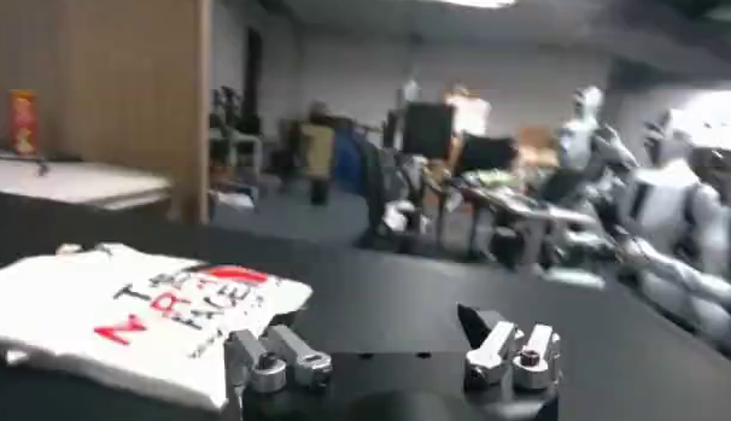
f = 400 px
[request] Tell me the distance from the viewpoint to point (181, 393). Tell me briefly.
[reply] I'd say 0.3 meters.
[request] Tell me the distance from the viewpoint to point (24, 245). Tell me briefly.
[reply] I'd say 0.6 meters.
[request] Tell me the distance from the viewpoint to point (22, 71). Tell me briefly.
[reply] I'd say 1.6 meters.
